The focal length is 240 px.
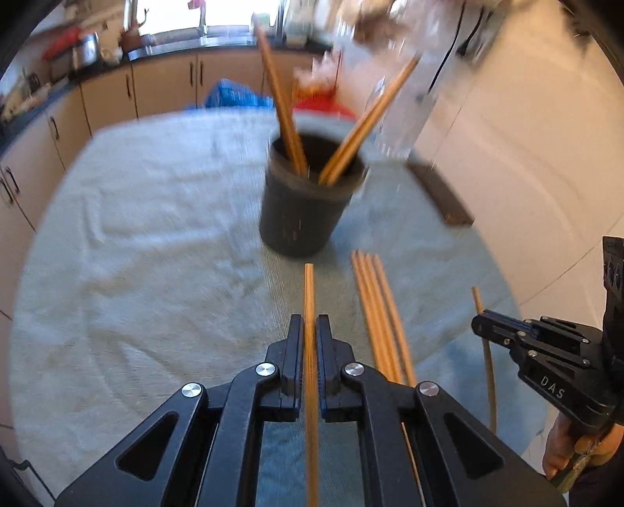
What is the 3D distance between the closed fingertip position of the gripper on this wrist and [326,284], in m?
0.100

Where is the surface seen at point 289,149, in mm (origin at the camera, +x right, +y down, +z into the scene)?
(-17, -92, 183)

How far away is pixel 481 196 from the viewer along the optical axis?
44.2cm

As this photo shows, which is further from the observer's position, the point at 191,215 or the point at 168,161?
the point at 168,161

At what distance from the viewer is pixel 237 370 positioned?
0.542 ft

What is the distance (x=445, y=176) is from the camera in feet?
1.752

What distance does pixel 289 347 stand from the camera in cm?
9.0

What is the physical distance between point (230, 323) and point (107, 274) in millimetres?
141

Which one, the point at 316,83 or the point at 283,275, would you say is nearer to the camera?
the point at 283,275

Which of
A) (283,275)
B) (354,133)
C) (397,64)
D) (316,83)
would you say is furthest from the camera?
(316,83)

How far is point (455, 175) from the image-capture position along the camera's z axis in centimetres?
50.3

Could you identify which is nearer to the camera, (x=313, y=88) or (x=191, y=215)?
(x=191, y=215)

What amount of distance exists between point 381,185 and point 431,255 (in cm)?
13.5

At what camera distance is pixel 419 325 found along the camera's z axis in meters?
0.224

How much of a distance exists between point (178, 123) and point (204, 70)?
933 mm

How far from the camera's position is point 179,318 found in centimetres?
17.6

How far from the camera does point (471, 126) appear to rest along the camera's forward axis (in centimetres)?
41.4

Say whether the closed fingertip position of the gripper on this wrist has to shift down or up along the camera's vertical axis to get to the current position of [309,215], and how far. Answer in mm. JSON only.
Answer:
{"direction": "up", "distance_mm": 70}

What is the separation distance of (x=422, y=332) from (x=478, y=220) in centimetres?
40.9

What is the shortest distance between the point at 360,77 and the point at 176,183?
3.043 feet

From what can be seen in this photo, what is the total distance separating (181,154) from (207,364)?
0.292 meters

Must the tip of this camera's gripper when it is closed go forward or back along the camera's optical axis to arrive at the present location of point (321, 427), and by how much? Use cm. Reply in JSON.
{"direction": "forward", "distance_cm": 2.3}

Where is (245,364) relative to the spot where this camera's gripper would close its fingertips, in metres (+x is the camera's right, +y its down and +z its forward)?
(-0.050, 0.046, 0.039)

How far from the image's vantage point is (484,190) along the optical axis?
16.93 inches

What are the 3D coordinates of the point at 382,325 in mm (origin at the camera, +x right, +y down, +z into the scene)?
(68, 61, 215)

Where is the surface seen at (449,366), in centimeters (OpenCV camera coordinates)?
(14.6, 11.1, 20.3)

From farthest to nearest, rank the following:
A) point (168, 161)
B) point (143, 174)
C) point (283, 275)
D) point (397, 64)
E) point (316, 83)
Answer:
point (316, 83) → point (397, 64) → point (168, 161) → point (143, 174) → point (283, 275)
